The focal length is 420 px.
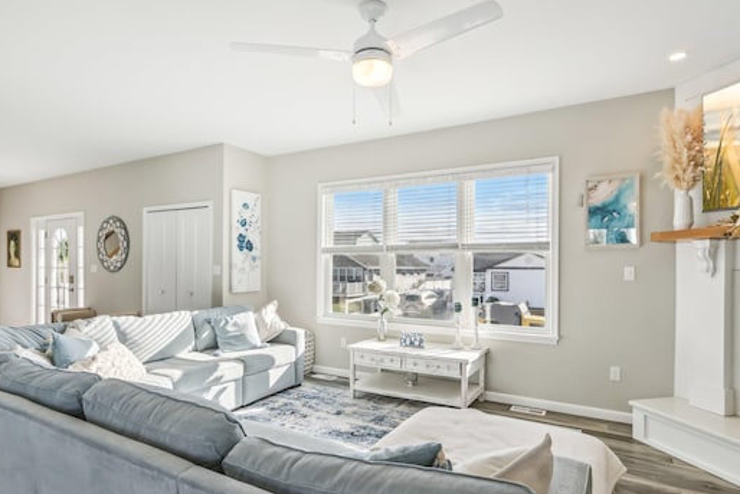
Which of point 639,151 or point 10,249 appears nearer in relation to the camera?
point 639,151

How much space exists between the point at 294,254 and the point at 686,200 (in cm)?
384

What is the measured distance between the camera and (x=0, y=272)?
749cm

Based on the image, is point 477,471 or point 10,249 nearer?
point 477,471

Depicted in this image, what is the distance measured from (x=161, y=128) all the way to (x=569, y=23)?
3.76 meters

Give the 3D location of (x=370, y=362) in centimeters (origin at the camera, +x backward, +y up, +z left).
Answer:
(-394, -110, -1)

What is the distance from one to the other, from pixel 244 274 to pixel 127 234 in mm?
2000

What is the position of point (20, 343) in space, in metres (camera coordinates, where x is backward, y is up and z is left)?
(-2.96, -0.68, 2.46)

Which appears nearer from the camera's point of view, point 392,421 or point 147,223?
point 392,421

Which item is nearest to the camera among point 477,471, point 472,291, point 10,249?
point 477,471

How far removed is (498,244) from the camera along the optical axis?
3979 millimetres

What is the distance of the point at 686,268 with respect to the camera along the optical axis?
3153mm

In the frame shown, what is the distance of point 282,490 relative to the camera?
1.01 metres

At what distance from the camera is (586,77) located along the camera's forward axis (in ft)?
10.2

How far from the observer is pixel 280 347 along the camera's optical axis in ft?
13.9

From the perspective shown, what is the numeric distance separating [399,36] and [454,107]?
176cm

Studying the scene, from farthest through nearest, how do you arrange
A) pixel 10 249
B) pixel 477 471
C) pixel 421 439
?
pixel 10 249 → pixel 421 439 → pixel 477 471

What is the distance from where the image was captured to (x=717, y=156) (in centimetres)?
301

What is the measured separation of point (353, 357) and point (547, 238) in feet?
6.88

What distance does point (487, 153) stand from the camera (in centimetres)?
405

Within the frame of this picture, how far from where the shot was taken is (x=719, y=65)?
9.69 ft

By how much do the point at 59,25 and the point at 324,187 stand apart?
282cm

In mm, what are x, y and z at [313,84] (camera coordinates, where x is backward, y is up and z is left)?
(-3285, 1233, 434)
